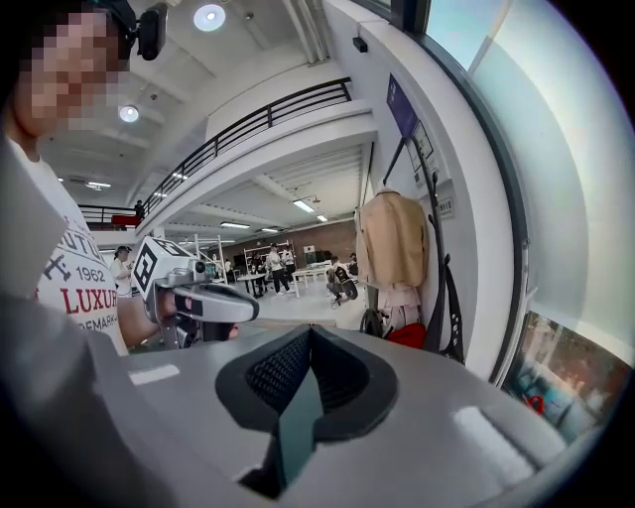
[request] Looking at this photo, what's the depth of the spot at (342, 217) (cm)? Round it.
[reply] 515 cm
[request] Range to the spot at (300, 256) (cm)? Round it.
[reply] 558 cm
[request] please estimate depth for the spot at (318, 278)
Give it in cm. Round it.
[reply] 564 cm
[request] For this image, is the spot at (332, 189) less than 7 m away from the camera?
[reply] yes
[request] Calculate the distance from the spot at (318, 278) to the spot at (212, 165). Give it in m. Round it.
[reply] 4.74 m
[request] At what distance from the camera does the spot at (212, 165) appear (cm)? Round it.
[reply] 208 cm
